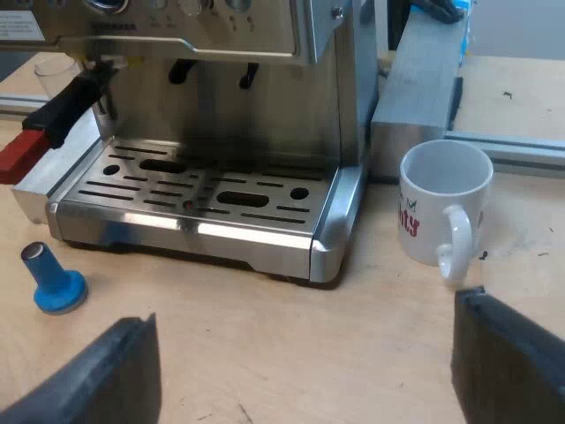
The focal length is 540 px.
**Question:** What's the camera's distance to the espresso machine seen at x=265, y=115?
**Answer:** 56.7 cm

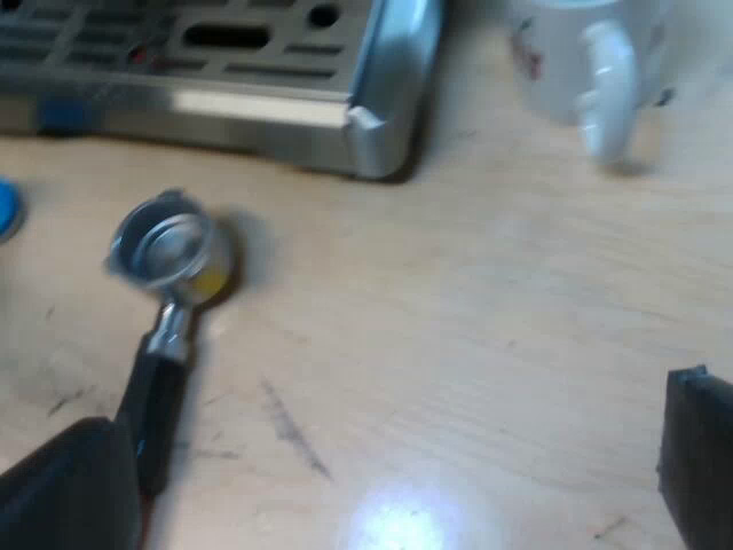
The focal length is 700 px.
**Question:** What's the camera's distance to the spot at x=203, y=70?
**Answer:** 39.7 cm

